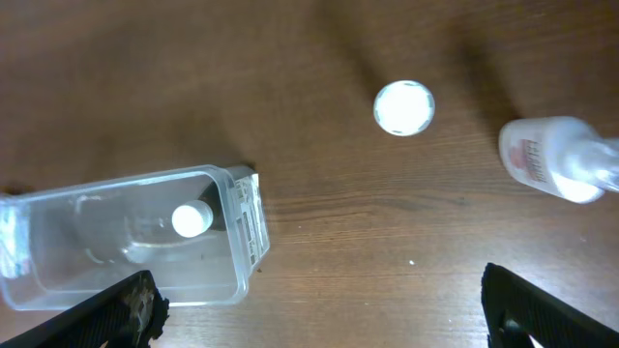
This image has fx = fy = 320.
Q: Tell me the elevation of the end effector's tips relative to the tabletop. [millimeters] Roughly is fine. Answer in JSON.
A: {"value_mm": 262}
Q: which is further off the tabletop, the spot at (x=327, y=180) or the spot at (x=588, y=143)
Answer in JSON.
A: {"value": "spot at (x=588, y=143)"}
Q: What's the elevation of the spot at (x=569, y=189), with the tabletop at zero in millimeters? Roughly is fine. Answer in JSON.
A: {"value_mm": 100}
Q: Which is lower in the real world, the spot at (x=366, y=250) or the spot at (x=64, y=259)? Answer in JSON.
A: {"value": "spot at (x=366, y=250)"}
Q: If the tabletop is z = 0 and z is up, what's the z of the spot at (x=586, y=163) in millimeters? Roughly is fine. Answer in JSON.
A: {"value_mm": 119}
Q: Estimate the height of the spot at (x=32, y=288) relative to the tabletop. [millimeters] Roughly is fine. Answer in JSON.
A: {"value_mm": 77}
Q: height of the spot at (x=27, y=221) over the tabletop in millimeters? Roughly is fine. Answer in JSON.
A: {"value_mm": 63}
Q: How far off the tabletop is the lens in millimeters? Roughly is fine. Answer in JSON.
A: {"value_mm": 349}
